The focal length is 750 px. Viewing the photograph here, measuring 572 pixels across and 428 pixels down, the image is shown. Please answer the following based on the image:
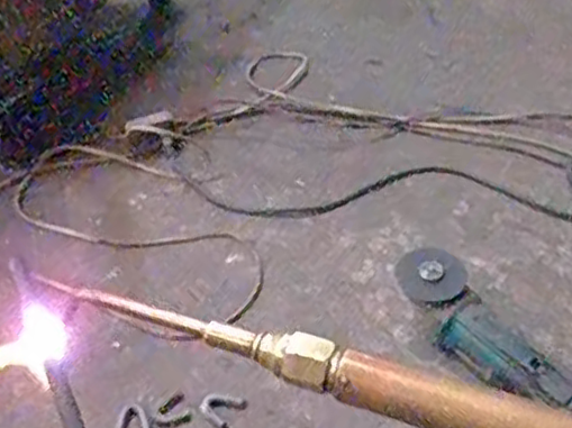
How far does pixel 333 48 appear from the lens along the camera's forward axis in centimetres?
158.6

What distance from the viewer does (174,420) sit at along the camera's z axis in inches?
37.09

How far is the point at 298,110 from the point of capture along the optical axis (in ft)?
4.335

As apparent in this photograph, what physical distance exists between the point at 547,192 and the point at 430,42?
0.490 metres

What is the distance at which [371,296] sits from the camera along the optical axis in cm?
104.4

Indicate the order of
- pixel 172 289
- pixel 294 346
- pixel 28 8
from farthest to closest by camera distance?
pixel 28 8, pixel 172 289, pixel 294 346

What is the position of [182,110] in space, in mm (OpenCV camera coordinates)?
(-180, -181, 1315)

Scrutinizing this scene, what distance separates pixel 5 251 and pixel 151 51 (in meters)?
0.438

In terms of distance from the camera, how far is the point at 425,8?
1.486m

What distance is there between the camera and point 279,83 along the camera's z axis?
4.440ft

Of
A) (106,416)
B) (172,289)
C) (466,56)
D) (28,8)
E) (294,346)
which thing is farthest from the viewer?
(466,56)

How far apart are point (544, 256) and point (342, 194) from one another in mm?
320

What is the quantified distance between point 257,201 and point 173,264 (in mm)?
178

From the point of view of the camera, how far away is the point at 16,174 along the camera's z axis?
124.3 cm

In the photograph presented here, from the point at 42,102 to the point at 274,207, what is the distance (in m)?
0.433

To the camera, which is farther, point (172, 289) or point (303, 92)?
point (303, 92)

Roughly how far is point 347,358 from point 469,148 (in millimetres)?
899

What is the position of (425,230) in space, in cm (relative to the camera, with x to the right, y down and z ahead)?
(20.9, 2.5, 112.4)

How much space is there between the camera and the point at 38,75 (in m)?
1.258

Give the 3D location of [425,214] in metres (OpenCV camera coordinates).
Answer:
(0.212, 0.000, 1.137)

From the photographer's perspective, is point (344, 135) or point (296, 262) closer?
point (296, 262)

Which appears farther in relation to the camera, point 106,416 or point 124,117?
point 124,117

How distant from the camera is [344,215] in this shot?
1.167 m
